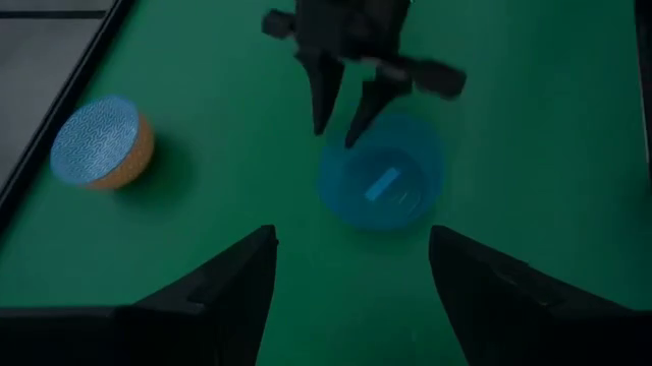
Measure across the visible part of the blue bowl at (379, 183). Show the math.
Actual span ≈ 13.5 cm
Opposite edges: (319, 172), (441, 172)
Apparent span = 441 - 319 = 122 px
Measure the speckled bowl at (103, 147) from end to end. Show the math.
Actual span ≈ 11.2 cm
Opposite edges: (68, 182), (138, 112)
Apparent span = √((138 - 68)² + (182 - 112)²) = 99 px
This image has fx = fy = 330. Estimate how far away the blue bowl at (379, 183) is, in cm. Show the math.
Distance = focal length · actual span / apparent span = 330 · 13.5 / 122 = 36.5 cm
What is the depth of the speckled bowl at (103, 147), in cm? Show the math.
Distance = focal length · actual span / apparent span = 330 · 11.2 / 99 = 37.3 cm
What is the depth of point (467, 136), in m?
0.365
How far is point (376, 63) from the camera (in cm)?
27.2
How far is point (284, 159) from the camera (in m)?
0.401
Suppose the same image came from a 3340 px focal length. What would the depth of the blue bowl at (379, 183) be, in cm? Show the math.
Distance = focal length · actual span / apparent span = 3340 · 13.5 / 122 = 369.6 cm
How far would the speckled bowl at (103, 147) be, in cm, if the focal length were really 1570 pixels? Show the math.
Distance = focal length · actual span / apparent span = 1570 · 11.2 / 99 = 177.6 cm
